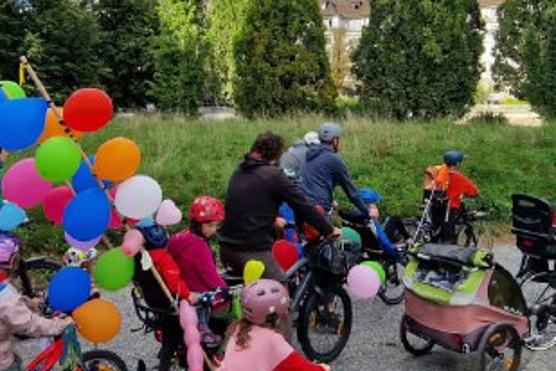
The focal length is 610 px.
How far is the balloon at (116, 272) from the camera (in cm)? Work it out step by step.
Endpoints: (114, 248), (115, 291)
True span ≈ 32.8 cm
Span in the image = sqrt((115 - 114)^2 + (291 - 248)^2) = 43 px
Depth = focal length * true span / span in the image = 610 * 32.8 / 43 = 465.3 cm
